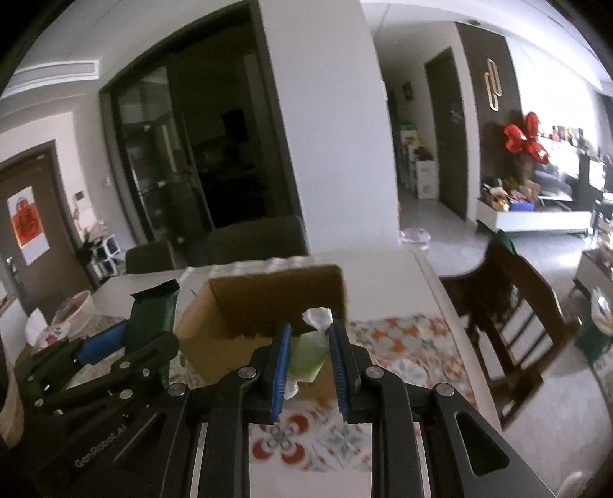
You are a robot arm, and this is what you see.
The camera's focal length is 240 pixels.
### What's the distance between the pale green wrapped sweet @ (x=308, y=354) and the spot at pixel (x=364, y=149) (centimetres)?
132.7 cm

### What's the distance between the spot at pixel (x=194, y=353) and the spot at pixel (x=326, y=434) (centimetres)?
21.0 cm

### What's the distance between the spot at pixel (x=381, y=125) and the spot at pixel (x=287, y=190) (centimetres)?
69.4 cm

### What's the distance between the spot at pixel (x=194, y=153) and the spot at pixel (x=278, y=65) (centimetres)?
86.8 cm

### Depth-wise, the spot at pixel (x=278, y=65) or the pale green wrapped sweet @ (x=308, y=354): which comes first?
The pale green wrapped sweet @ (x=308, y=354)

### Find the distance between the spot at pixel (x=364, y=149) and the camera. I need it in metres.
1.208 m

